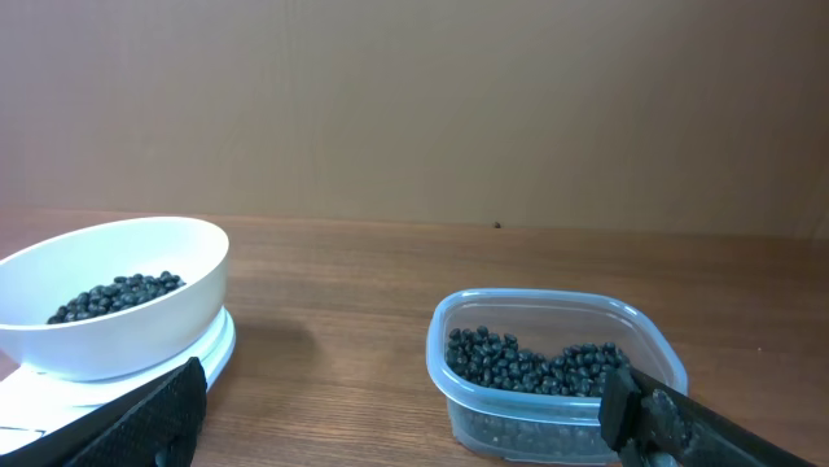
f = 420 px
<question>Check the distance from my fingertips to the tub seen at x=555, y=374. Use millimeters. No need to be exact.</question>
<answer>around 253 millimetres</answer>
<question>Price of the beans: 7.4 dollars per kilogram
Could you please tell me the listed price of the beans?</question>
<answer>7.4 dollars per kilogram</answer>
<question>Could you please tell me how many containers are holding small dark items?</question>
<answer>There are two containers holding small dark items.</answer>
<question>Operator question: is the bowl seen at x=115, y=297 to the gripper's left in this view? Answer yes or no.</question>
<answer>yes</answer>
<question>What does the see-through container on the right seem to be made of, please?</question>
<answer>It seems to be made of plastic.</answer>
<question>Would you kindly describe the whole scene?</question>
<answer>A white bowl on the left and a translucent tub with a bluish rim on the right both hold small, dark, bean-like items. They are set out on a brown wood-grain surface, with the bowl raised on a white base and a plain tan panel behind. Dark gripper fingers reach in from the bottom corners.</answer>
